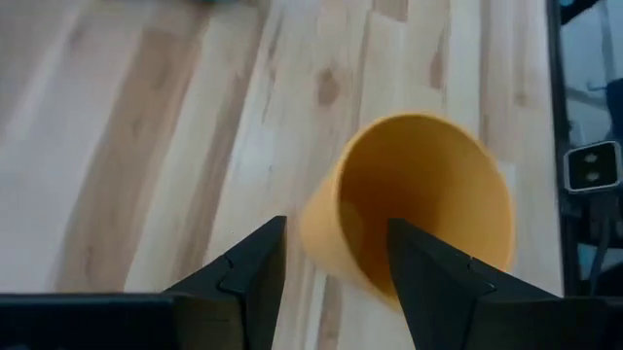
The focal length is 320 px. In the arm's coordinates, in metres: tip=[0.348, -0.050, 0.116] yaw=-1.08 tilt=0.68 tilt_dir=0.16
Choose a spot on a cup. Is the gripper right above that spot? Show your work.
Cup: pixel (414, 173)
Where the gripper would land: (334, 235)
Offset right in the image ~ 0.060 m
Offset up in the image ~ 0.040 m
Image right, in the arm's axes = (cos(yaw), sin(yaw)) = (cos(-1.08), sin(-1.08)) = (0.471, -0.882)
Image up, in the arm's axes = (-sin(yaw), cos(yaw)) = (0.882, 0.471)
Move = offset right * image right + offset up * image up = 0.060 * (0.471, -0.882) + 0.040 * (0.882, 0.471) = (0.064, -0.034) m
Goal = tip + move = (0.348, -0.050) + (0.064, -0.034) = (0.412, -0.084) m
Length of the move = sqrt(0.064**2 + (-0.034)**2) = 0.072 m
Lined up (within 0.02 m)? 0.072 >= 0.02, so no
